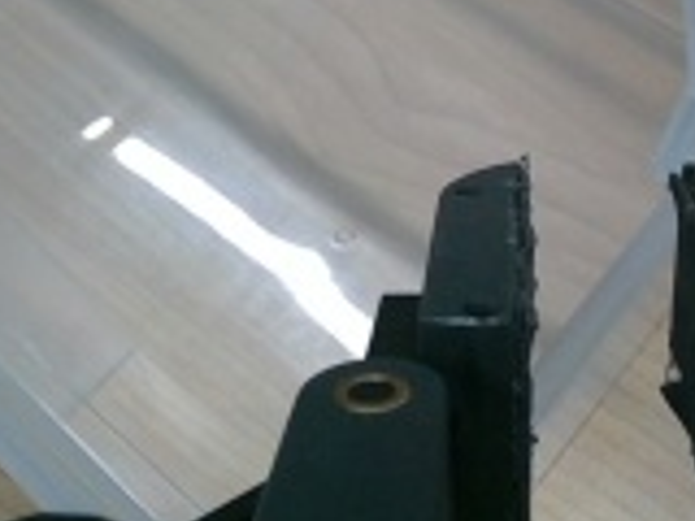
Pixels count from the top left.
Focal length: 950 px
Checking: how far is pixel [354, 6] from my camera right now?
27.4 cm
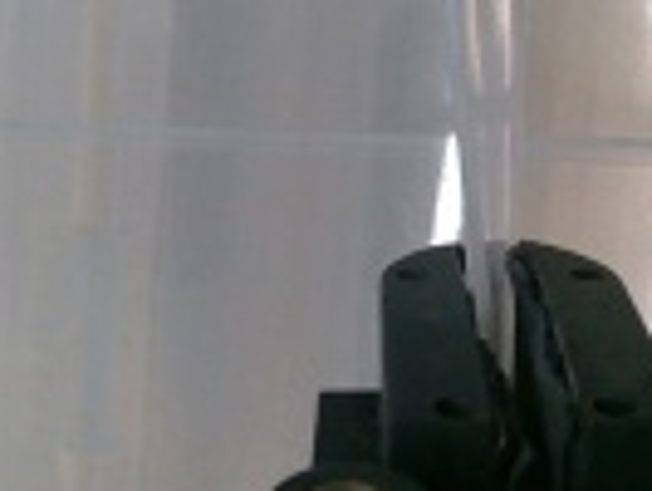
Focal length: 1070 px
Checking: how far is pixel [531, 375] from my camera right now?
9.5 cm
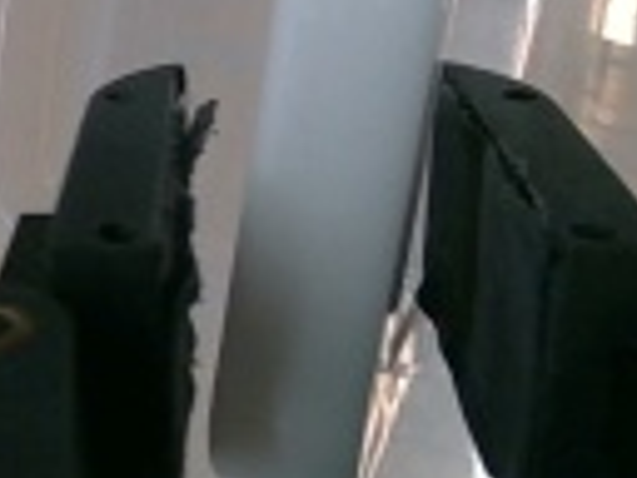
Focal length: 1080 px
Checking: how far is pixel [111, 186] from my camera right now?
8.7 cm
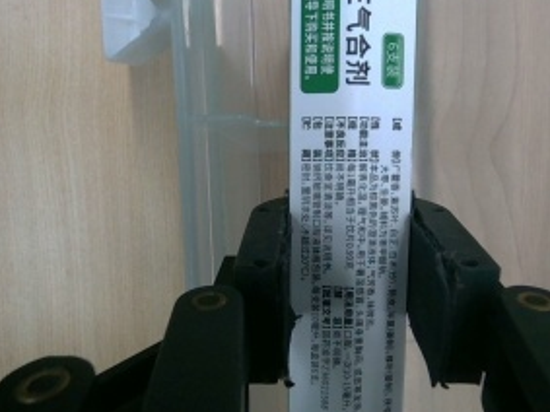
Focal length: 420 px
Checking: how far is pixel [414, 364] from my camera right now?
19.7 cm
